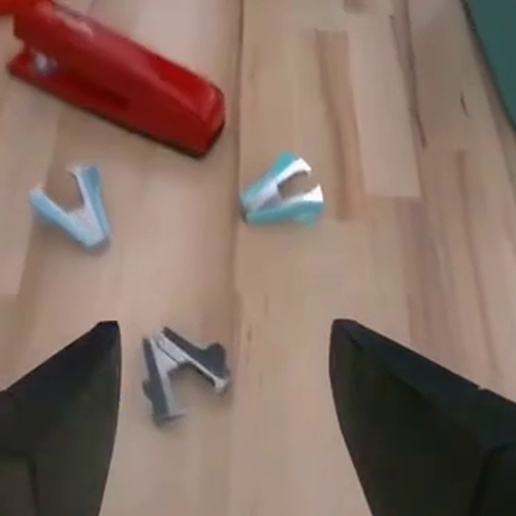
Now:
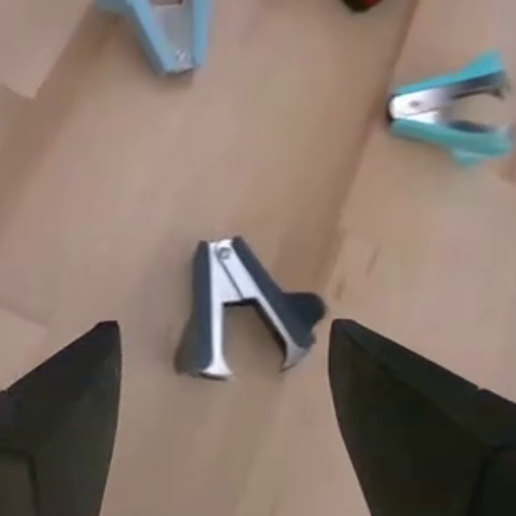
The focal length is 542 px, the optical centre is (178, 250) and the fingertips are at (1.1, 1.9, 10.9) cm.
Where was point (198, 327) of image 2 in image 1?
[154, 391]
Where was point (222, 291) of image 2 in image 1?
[165, 365]
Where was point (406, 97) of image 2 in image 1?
[250, 197]
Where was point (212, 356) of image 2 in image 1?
[168, 406]
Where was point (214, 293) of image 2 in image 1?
[159, 368]
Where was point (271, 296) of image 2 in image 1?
[196, 355]
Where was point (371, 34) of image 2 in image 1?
[215, 167]
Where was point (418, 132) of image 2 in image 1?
[266, 215]
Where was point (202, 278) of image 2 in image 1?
[151, 361]
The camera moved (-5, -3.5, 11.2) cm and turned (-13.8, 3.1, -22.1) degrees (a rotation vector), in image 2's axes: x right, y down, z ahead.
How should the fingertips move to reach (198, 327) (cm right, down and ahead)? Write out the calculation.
Match in image 1: (154, 391)
Lens distortion: small
Corrected for the turn = (154, 391) rotated by (13.8, -3.1, 22.1) degrees = (101, 237)
Parallax in x = 101 − 198 = -97 px
Pixels from centre = 101 − 178 = -77 px
Depth = (focal length × move right − pixels from centre × move ahead) ÷ parallax = (542 × (-5) − (-77) × 11.2) ÷ (-97) = (-2710 − (-862.4)) ÷ (-97) = -1847.6 ÷ (-97) = 19.0 cm
Right of the camera = (x − centre x) × depth ÷ focal length = (198 − 178) × 19.0 ÷ 542 = 0.7 cm
Down from the camera = (y − centre y) × depth ÷ focal length = (327 − 250) × 19.0 ÷ 542 = 2.7 cm
Offset = (right, down, depth) − fingertips = (0.7, 2.7, 19.0) − (1.1, 1.9, 10.9) = (-0.4, 0.8, 8.1) cm
Between the fingers? no
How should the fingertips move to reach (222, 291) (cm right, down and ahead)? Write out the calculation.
Match in image 1: (165, 365)
Lens distortion: small
Corrected for the turn = (165, 365) rotated by (13.8, -3.1, 22.1) degrees = (120, 217)
Parallax in x = 120 − 222 = -102 px
Pixels from centre = 120 − 178 = -58 px
Depth = (focal length × move right − pixels from centre × move ahead) ÷ parallax = (542 × (-5) − (-58) × 11.2) ÷ (-102) = (-2710 − (-649.6)) ÷ (-102) = -2060.4 ÷ (-102) = 20.2 cm
Right of the camera = (x − centre x) × depth ÷ focal length = (222 − 178) × 20.2 ÷ 542 = 1.6 cm
Down from the camera = (y − centre y) × depth ÷ focal length = (291 − 250) × 20.2 ÷ 542 = 1.5 cm
Offset = (right, down, depth) − fingertips = (1.6, 1.5, 20.2) − (1.1, 1.9, 10.9) = (0.5, -0.4, 9.3) cm
Between the fingers? no
